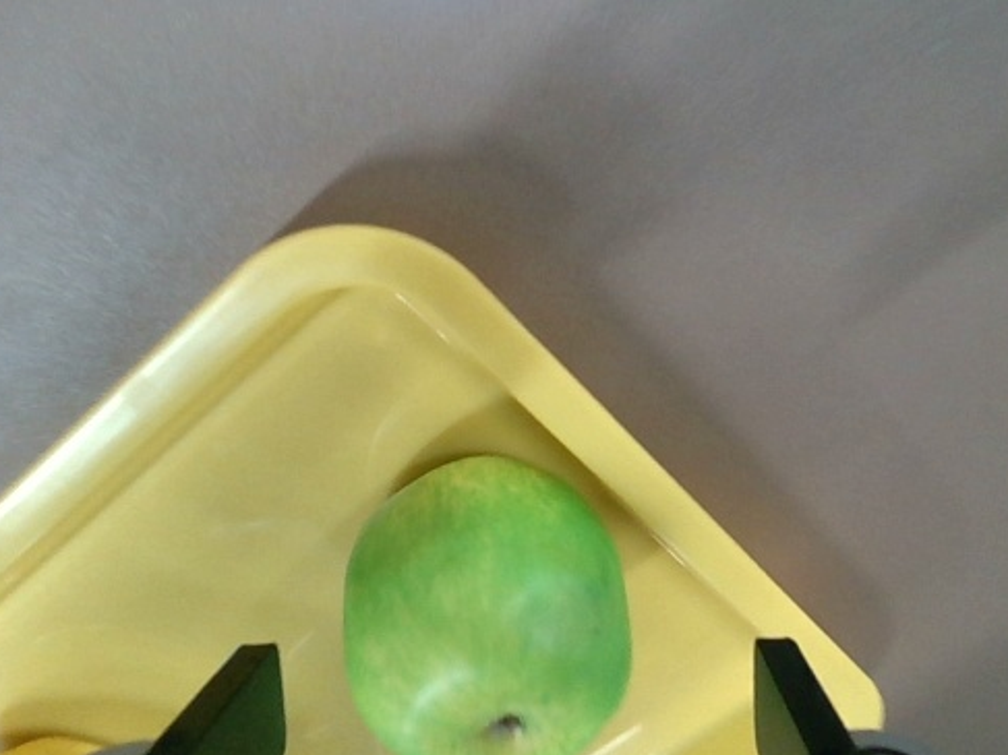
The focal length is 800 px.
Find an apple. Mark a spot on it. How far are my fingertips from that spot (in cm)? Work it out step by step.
Where the fingertips would meet: pixel (519, 656), depth ≈ 16.4 cm
Apple: pixel (489, 621), depth ≈ 18.5 cm
Forward = object depth - fingertip depth = 18.5 - 16.4 = 2.1 cm
Right of the fingertips ≈ -0.8 cm
Down from the fingertips ≈ -0.1 cm
Distance = √(forward² + right² + down²) = √(2.1² + (-0.8)² + (-0.1)²) = 2.2 cm
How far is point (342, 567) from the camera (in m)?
0.252
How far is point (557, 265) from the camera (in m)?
0.216
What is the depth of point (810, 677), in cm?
13.1
